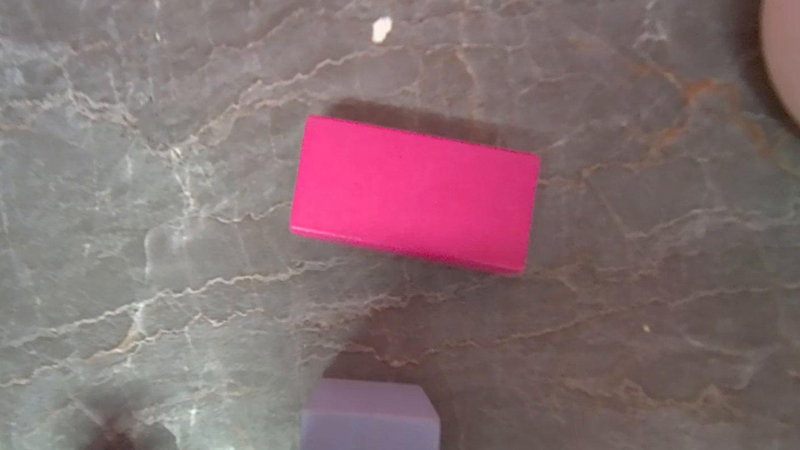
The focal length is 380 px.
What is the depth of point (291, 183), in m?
0.11
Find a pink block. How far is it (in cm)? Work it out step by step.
Pixel: (430, 197)
Edges: (298, 174), (531, 216)
Apparent size = √((531 - 298)² + (216 - 174)²) = 237 px
Physical size ≈ 6.0 cm
Distance = focal length × physical size / apparent size = 380 × 6.0 / 237 = 9.6 cm
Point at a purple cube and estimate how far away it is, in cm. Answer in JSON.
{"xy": [369, 426], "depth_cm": 8.4}
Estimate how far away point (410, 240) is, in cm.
9.7
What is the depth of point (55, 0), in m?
0.11
